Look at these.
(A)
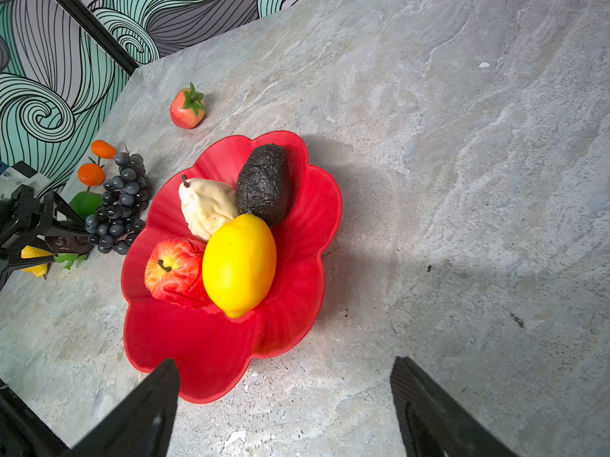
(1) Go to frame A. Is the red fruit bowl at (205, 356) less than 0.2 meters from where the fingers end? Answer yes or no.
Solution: Yes
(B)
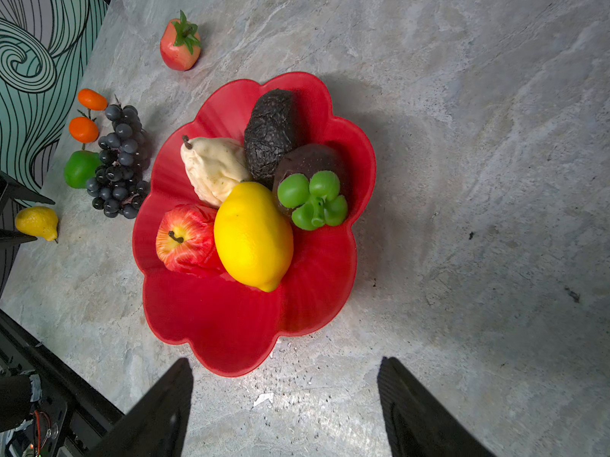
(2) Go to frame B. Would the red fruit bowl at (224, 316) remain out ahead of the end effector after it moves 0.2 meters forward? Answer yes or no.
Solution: No
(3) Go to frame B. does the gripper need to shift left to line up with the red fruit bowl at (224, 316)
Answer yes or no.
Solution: Yes
